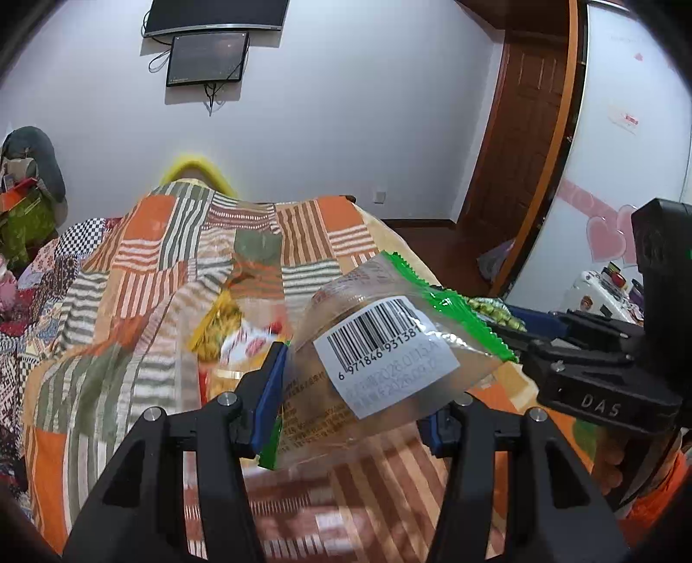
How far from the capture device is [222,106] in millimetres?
1052

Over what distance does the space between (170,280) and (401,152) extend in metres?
1.710

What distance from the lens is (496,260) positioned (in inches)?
61.41

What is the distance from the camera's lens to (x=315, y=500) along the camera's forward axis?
6.09 inches

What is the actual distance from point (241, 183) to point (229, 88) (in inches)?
22.41

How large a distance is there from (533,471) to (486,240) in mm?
2223

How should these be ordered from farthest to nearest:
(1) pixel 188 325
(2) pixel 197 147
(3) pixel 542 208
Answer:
(2) pixel 197 147
(3) pixel 542 208
(1) pixel 188 325

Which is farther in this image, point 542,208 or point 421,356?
point 542,208

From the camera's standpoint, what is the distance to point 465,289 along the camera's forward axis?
1538mm

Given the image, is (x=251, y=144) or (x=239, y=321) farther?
(x=251, y=144)

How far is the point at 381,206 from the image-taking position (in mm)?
1921

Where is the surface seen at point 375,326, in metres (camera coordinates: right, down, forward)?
(0.008, 0.013, 0.075)

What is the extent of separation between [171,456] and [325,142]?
164.3cm

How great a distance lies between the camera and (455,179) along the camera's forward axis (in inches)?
81.05

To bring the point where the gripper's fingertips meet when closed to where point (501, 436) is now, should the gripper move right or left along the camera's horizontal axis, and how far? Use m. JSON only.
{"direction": "right", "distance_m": 0.047}

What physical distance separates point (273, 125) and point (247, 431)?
1.530 meters

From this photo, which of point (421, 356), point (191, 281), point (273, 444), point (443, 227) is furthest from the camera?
point (443, 227)

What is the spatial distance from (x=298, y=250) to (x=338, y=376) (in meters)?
0.543

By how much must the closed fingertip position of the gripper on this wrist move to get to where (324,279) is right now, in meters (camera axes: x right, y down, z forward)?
(-0.045, -0.036, 0.393)

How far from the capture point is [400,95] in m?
1.410

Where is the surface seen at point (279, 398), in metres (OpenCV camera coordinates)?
(-0.025, 0.044, 0.090)

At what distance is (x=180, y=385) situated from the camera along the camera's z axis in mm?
155

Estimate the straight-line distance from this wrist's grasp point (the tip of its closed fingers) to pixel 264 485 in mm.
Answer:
150

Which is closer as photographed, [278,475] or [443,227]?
[278,475]

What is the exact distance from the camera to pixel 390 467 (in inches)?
7.44

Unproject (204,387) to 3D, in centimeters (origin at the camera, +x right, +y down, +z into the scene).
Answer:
(-11.9, 9.0, 18.5)

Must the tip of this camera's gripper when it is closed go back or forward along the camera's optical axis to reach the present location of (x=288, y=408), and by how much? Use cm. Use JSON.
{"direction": "back", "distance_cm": 4.1}
